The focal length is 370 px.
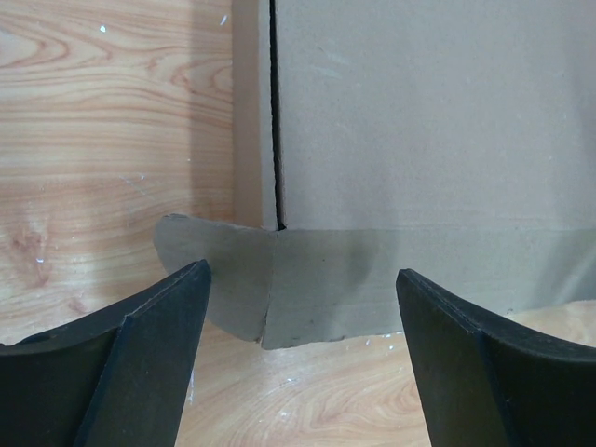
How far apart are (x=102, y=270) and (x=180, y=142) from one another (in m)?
0.075

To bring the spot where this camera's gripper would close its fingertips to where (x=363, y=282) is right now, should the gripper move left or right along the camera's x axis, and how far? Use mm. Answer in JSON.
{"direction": "right", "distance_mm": 28}

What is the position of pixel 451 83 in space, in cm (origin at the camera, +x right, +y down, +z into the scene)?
(7.5, -7.3, 18.4)

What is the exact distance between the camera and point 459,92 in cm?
18.6

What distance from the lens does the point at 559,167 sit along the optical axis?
211mm

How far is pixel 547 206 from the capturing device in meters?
0.204

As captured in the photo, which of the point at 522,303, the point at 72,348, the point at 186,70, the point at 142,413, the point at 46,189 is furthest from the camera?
the point at 522,303

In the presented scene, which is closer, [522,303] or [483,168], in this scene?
[483,168]

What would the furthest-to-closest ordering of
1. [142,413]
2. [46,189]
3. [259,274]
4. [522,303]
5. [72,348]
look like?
[522,303] > [46,189] > [259,274] > [142,413] > [72,348]

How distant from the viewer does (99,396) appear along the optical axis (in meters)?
0.072

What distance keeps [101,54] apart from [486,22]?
0.681 feet

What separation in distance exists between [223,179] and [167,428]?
12.7 cm

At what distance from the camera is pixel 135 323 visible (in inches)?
3.41

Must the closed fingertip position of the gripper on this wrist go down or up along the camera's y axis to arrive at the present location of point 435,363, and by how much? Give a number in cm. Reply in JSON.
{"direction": "down", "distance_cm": 2.1}

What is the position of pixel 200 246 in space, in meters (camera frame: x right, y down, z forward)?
(-0.043, 0.008, 0.151)

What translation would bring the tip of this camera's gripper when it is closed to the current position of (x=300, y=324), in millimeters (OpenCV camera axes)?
(-1, 25, 12)

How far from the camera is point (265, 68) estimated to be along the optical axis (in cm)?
14.8

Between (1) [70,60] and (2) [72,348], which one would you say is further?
(1) [70,60]

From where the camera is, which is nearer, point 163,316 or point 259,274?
point 163,316

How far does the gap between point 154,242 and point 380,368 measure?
15.6 centimetres

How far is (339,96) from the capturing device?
6.20 inches

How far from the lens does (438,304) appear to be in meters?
0.103

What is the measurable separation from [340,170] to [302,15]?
69 mm

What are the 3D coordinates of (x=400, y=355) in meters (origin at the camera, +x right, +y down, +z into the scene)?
(0.063, 0.083, 0.235)

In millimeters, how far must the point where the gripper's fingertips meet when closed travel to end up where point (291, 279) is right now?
5

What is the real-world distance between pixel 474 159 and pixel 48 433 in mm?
193

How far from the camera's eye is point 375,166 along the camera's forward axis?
16.1 centimetres
